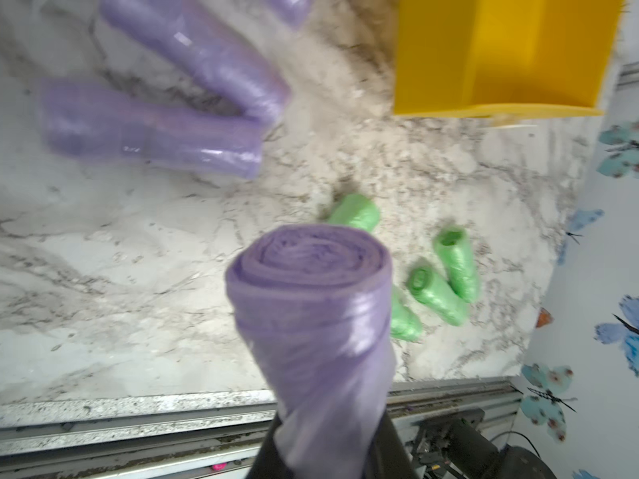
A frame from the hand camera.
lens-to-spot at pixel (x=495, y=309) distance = 45.7 centimeters
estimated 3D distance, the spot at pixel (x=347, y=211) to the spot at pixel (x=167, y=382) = 18.6 centimeters
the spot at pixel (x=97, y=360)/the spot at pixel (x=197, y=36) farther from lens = the spot at pixel (x=97, y=360)
